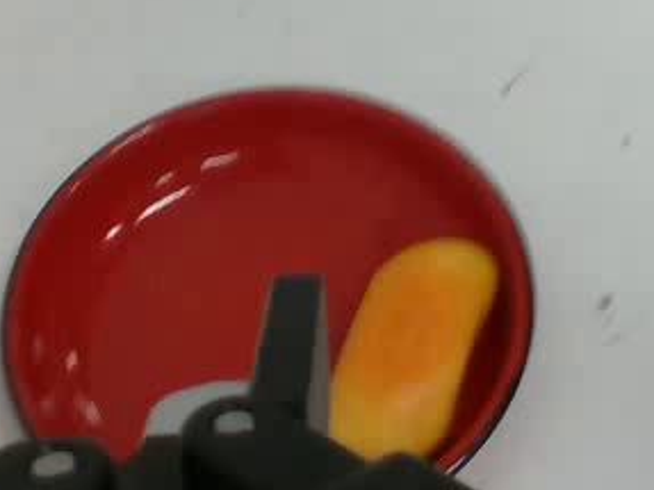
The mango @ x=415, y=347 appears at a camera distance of 0.601 m.
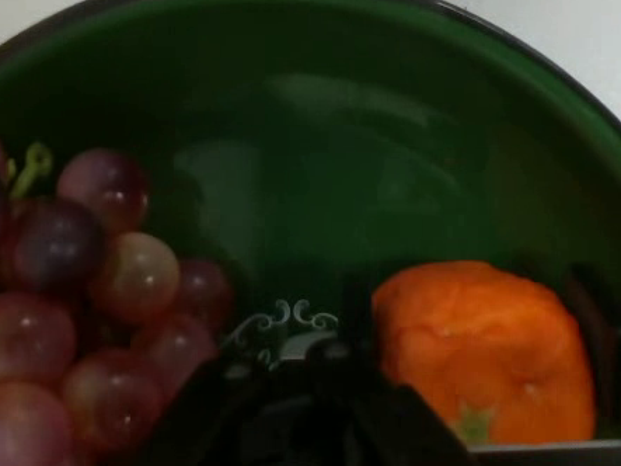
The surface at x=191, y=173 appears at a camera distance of 0.223 m.
